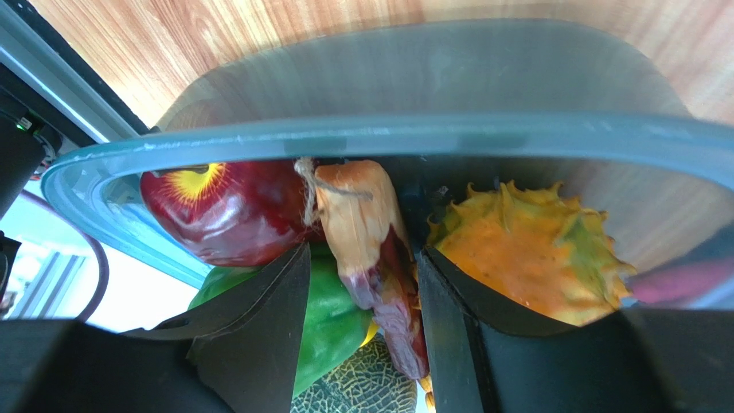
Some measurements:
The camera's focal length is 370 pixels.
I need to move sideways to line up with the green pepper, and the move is 1.1 cm to the left.
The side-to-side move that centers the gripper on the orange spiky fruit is 6.7 cm to the right.
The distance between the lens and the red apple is 13.7 cm.
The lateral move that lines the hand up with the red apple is 5.2 cm to the left.
